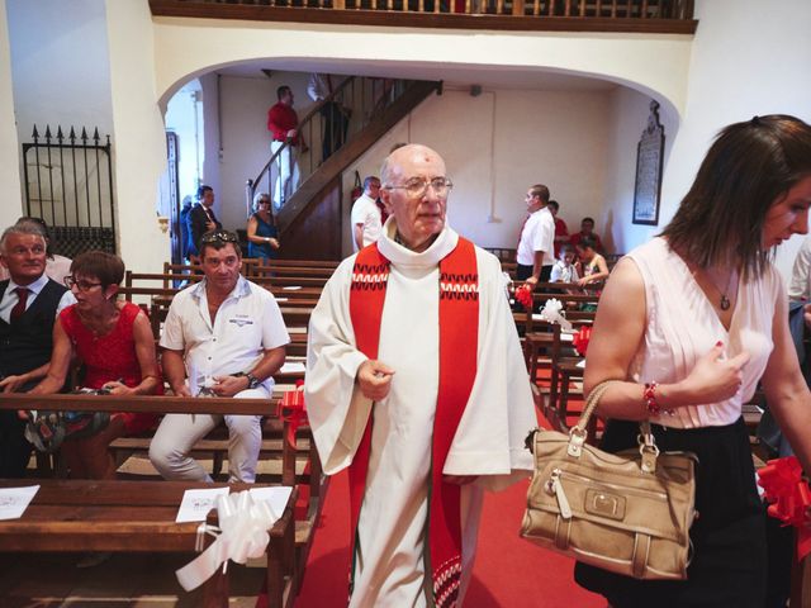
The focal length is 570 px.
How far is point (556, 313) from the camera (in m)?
4.227
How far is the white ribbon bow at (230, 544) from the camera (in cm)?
155.3
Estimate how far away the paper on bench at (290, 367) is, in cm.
360.7
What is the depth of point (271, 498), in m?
1.931
